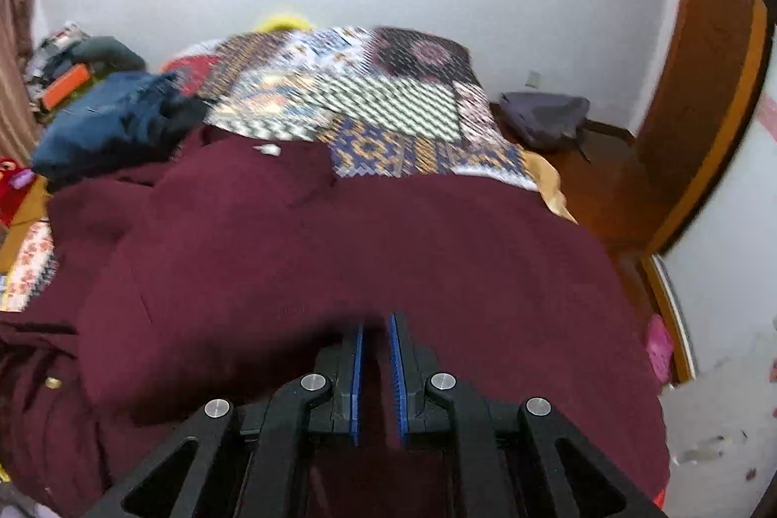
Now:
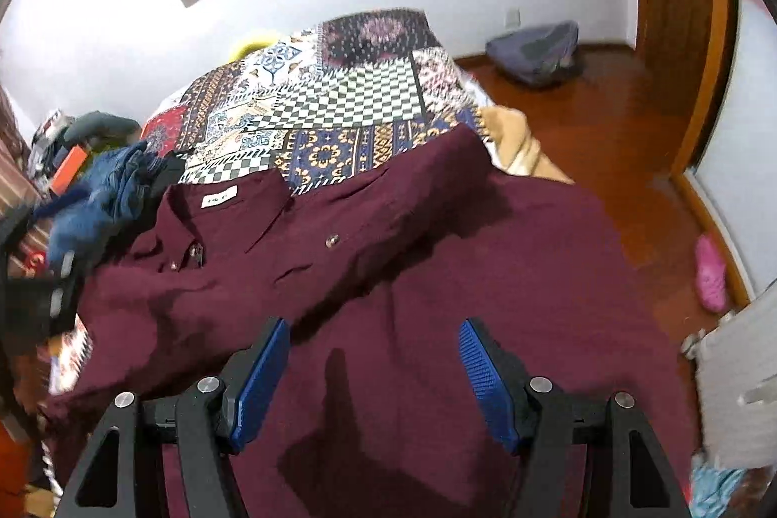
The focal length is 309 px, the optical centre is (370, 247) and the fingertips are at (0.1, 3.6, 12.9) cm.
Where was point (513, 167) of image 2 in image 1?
[550, 207]
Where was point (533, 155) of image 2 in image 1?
[561, 203]
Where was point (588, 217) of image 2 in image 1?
[600, 261]
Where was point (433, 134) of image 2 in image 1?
[474, 161]
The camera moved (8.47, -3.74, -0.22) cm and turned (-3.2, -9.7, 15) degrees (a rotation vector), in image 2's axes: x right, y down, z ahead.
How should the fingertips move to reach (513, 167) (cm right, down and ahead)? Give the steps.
Match in image 1: (550, 207)
Lens distortion: too large to triangulate
Estimated depth ~ 24.5 cm
Right of the camera ~ 12.6 cm
Down from the camera ~ -7.1 cm
Offset = (right, down, depth) - fingertips = (12.6, -7.1, 24.5) - (0.1, 3.6, 12.9) = (12.5, -10.7, 11.6) cm
Is that point where the fingertips would close? no
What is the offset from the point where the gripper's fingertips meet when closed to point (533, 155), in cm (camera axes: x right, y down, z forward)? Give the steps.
Match in image 1: (561, 203)
Lens distortion: too large to triangulate
Estimated depth ~ 25.9 cm
Right of the camera ~ 15.8 cm
Down from the camera ~ -8.9 cm
Offset = (right, down, depth) - fingertips = (15.8, -8.9, 25.9) - (0.1, 3.6, 12.9) = (15.7, -12.5, 13.0) cm
Is that point where the fingertips would close? no
